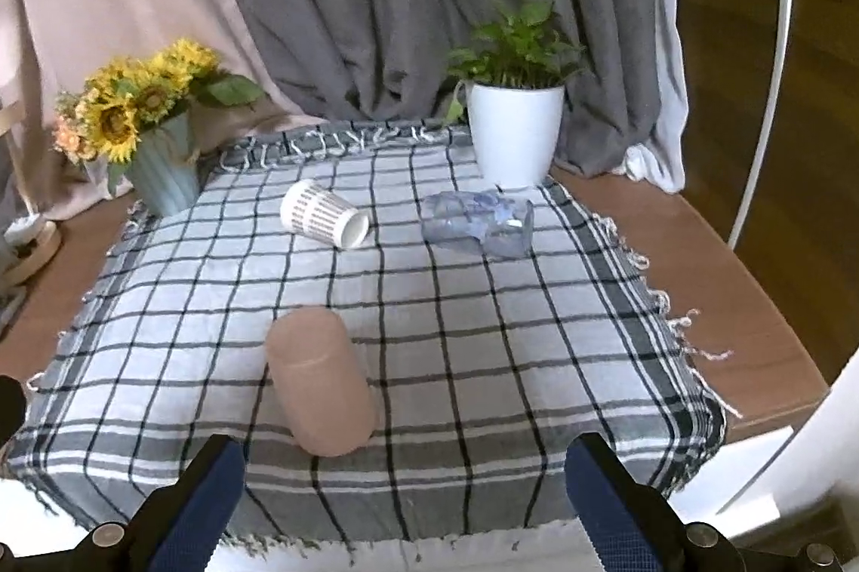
> Can you estimate how wide the white patterned cup actually is? Answer in cm.
6.2 centimetres
